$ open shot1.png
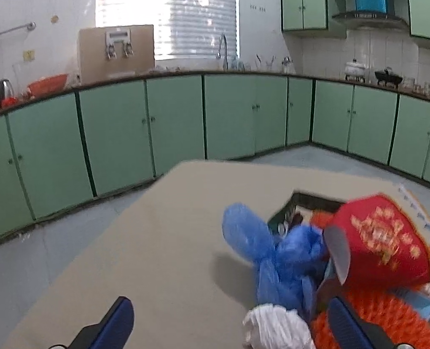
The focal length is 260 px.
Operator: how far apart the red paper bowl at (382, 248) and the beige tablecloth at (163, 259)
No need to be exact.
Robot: Close to 24 cm.
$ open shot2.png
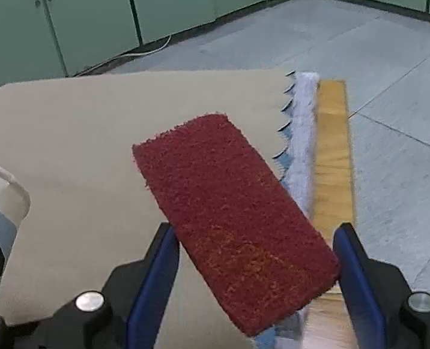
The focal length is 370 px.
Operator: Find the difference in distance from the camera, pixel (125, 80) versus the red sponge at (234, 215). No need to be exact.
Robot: Depth difference is 35 cm.
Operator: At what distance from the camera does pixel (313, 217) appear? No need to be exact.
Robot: Depth: 27 cm.
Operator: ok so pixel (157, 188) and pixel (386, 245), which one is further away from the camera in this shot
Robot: That's pixel (386, 245).
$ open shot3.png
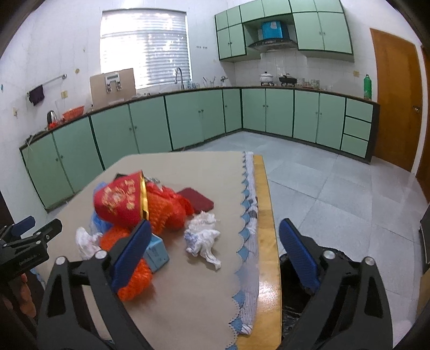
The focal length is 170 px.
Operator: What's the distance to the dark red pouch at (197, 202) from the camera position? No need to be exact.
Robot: It's about 32 cm away.
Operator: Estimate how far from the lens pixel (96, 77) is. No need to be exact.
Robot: The camera is 118 cm from pixel (96, 77).
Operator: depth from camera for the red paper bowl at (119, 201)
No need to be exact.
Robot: It's 20 cm away.
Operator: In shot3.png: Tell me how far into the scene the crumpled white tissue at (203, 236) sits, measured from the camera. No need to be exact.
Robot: Depth: 21 cm.
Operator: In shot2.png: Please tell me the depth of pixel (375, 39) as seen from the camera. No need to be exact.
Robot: That's 162 cm.
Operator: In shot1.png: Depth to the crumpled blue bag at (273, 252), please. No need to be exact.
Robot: Close to 21 cm.
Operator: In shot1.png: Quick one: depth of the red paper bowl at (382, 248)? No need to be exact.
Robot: Somewhere near 15 cm.
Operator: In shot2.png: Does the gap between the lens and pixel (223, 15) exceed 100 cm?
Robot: yes
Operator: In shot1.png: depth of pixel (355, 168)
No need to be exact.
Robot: Maybe 202 cm.
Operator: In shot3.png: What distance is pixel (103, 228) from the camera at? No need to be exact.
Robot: That's 22 cm.
